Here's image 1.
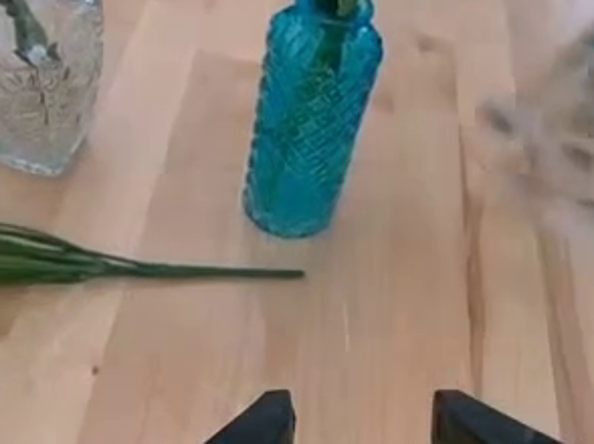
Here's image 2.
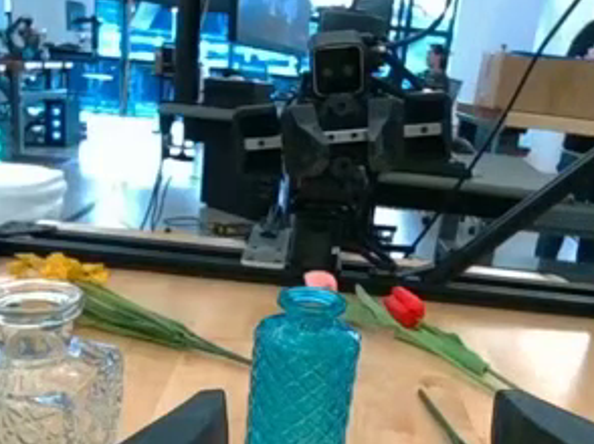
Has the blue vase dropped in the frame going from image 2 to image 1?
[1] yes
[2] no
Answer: 2
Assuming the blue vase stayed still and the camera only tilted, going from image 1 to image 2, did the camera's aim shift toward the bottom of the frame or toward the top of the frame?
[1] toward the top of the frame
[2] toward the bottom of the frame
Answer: 1
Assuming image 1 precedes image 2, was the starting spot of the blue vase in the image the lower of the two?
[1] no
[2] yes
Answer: 1
